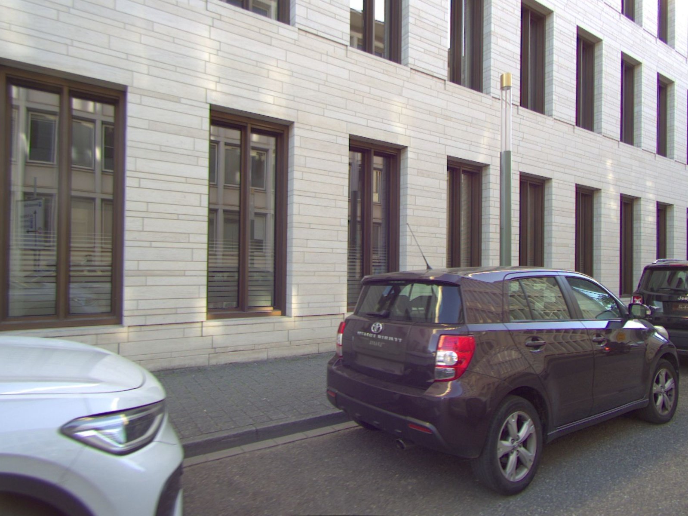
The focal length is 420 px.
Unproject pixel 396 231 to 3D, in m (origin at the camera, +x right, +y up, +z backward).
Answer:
(1.03, 0.49, -8.28)

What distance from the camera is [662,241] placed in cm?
1477

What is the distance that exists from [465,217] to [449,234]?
79 cm

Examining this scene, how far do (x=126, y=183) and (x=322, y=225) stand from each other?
2963 mm

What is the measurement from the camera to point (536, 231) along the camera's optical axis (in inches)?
429

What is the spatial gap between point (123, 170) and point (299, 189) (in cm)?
254

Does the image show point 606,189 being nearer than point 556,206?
No

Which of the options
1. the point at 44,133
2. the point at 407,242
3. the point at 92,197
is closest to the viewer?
the point at 407,242

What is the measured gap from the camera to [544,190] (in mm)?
10782

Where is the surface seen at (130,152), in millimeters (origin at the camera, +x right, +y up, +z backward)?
(-2798, 1323, -5568)

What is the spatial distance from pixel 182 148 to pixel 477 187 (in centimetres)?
642

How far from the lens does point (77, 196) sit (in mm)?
9711

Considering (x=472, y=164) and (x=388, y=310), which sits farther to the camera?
(x=472, y=164)

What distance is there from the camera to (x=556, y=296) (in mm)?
3618

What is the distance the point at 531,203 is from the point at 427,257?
4.39 metres

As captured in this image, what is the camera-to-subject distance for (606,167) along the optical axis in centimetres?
1225

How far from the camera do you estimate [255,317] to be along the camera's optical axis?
647 cm

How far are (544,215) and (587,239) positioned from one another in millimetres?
2399

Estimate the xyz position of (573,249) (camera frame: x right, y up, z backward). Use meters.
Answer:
(6.43, 0.23, -11.84)

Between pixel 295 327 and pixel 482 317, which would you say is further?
pixel 295 327

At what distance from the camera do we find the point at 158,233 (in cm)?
572

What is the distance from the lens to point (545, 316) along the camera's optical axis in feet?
12.1

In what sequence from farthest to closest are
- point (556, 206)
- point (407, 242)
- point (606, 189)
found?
point (606, 189)
point (556, 206)
point (407, 242)
